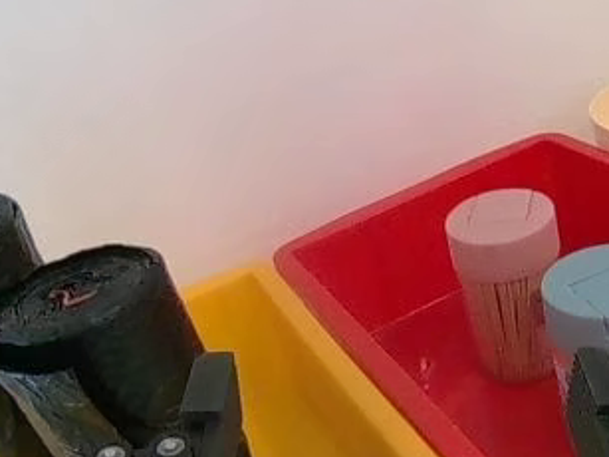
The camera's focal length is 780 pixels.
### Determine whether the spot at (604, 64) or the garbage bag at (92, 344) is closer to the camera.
garbage bag at (92, 344)

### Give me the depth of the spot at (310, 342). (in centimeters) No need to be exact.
34

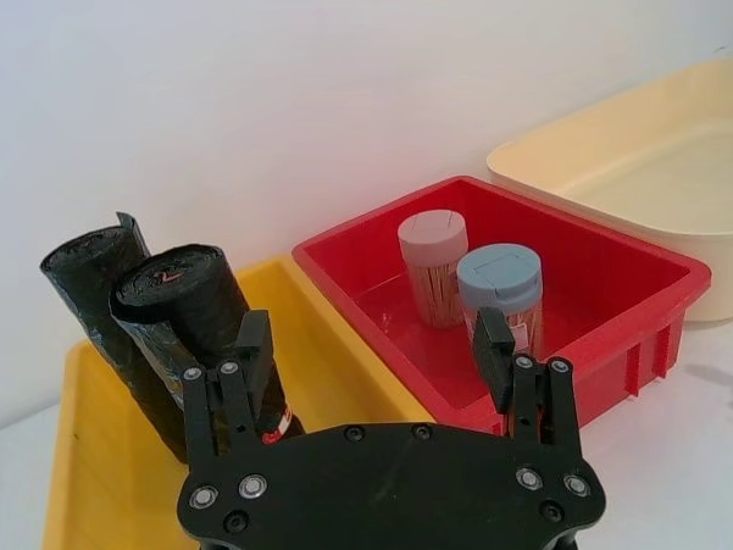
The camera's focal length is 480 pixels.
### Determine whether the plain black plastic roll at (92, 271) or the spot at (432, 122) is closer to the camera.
plain black plastic roll at (92, 271)

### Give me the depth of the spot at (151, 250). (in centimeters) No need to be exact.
40

